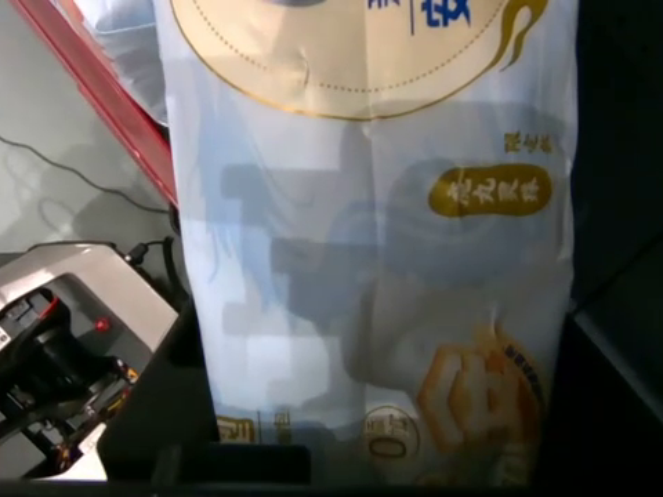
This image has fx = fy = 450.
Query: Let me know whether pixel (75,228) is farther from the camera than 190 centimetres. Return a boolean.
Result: false
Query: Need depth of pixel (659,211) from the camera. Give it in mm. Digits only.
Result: 313
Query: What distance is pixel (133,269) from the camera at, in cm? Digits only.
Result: 102.3
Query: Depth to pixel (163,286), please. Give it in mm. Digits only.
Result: 1140
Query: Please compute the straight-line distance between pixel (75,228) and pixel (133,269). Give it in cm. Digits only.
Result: 30.0
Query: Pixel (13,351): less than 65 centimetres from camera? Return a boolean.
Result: false
